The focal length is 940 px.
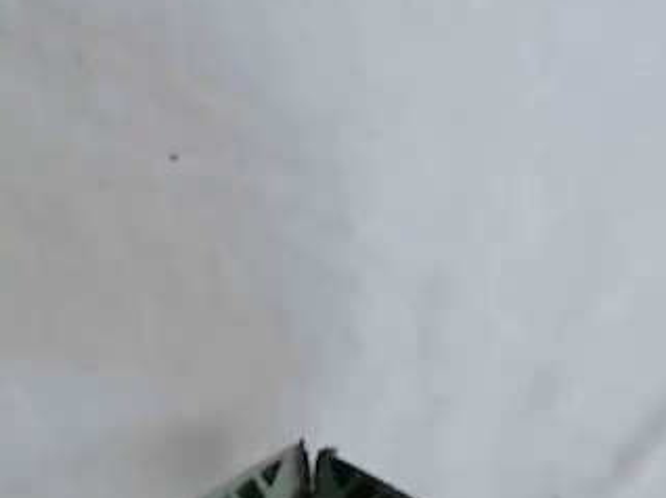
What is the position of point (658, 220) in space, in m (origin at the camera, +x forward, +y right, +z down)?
(0.133, 0.046, -0.004)

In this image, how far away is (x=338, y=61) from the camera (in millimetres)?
133

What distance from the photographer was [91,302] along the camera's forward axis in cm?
13.6

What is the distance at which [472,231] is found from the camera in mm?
134

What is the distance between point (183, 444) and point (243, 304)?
22mm

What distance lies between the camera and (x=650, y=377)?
134mm

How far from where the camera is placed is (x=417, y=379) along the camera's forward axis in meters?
0.135

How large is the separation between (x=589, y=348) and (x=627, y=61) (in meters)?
0.040

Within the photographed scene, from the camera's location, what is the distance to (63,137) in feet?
0.444

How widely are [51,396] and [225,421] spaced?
0.025 metres

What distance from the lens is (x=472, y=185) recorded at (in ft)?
0.439

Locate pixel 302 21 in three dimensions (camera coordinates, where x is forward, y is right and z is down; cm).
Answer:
(13.3, -0.4, -3.1)

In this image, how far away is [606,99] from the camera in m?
0.133

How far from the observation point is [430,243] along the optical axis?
13.4 cm

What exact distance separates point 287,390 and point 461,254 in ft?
0.104

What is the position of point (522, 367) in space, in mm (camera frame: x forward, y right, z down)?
(135, 27, 17)

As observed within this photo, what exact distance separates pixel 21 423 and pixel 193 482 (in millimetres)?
26

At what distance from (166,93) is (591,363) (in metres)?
0.071
